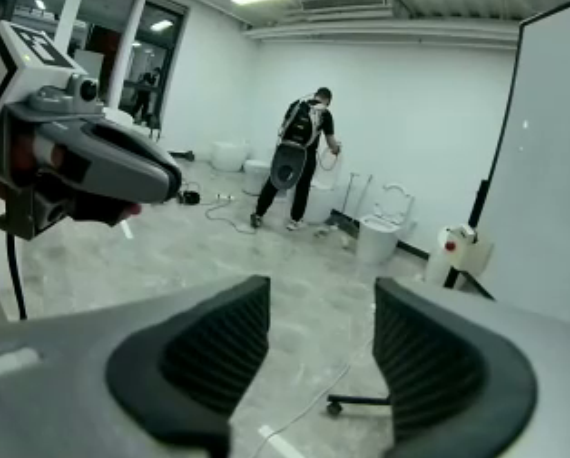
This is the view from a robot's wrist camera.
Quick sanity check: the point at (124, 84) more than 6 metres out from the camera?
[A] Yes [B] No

B

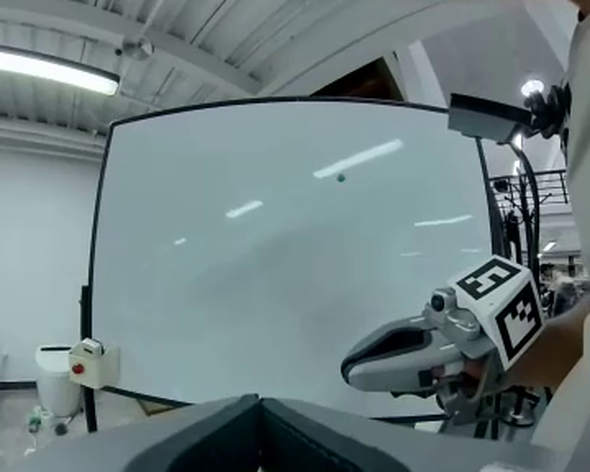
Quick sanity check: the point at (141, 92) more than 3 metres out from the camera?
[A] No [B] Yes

A

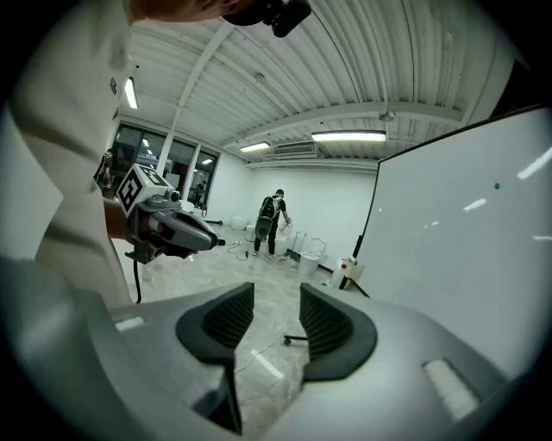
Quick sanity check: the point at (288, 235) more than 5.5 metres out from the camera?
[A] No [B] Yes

A

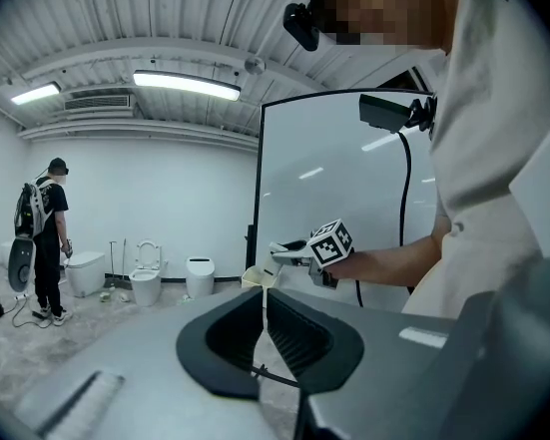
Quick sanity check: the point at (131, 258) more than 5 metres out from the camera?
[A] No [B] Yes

A

